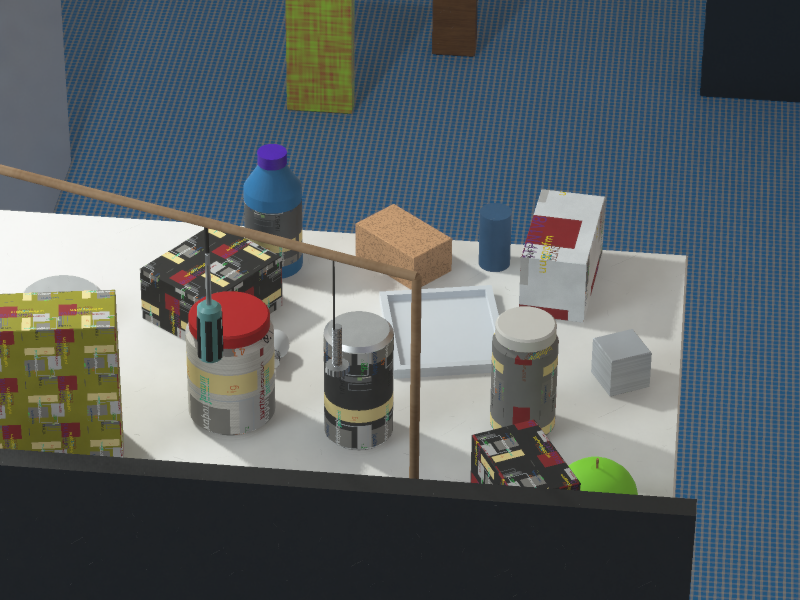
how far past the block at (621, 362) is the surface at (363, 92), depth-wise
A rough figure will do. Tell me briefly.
1.9 meters.

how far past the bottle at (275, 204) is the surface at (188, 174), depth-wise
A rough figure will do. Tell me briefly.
1.6 meters.

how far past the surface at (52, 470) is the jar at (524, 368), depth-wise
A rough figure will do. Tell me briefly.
0.6 meters.

